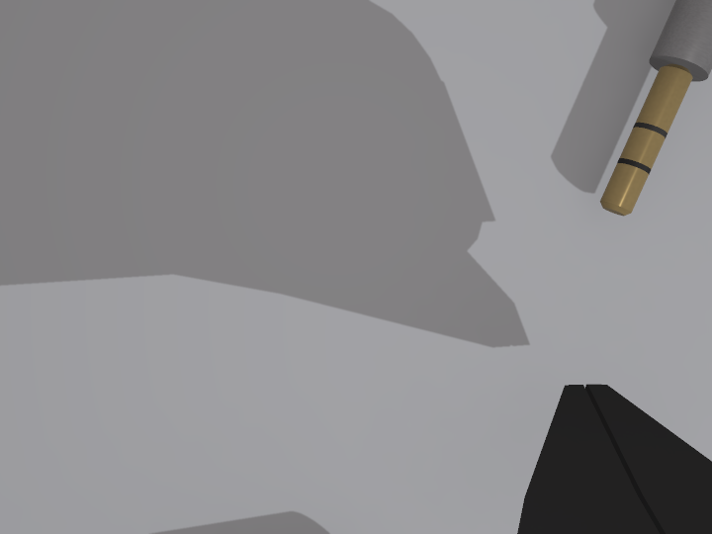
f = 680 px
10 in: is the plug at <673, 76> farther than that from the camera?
no

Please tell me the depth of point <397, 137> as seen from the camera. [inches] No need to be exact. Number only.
5

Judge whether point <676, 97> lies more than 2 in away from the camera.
yes

